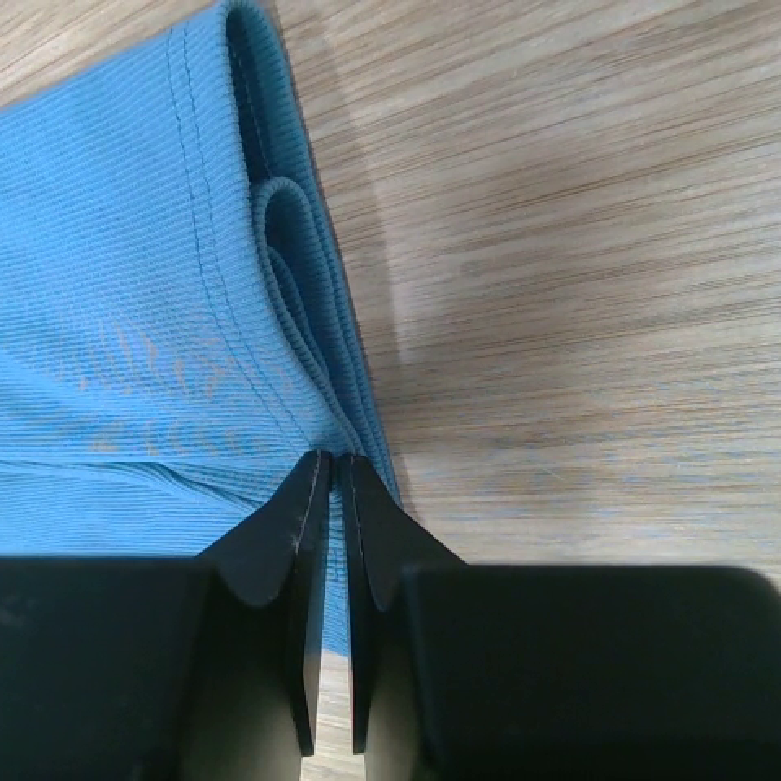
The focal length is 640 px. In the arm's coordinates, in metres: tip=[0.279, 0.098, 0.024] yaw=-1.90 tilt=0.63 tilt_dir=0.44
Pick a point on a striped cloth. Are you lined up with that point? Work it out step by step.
Striped cloth: pixel (90, 340)
Going straight down, the gripper lands at: (332, 466)
Offset right in the picture ≈ -0.076 m
Offset up in the picture ≈ 0.017 m
Picture right, in the arm's axes = (cos(yaw), sin(yaw)) = (cos(-1.90), sin(-1.90)) = (-0.323, -0.946)
Picture up, in the arm's axes = (-sin(yaw), cos(yaw)) = (0.946, -0.323)
Move = offset right × picture right + offset up × picture up = -0.076 × (-0.323, -0.946) + 0.017 × (0.946, -0.323) = (0.041, 0.066) m
Target = tip + move = (0.279, 0.098) + (0.041, 0.066) = (0.320, 0.164) m
Distance to move = √(0.041² + 0.066²) = 0.078 m
Lined up (within 0.02 m)? 0.078 ≥ 0.02, so no
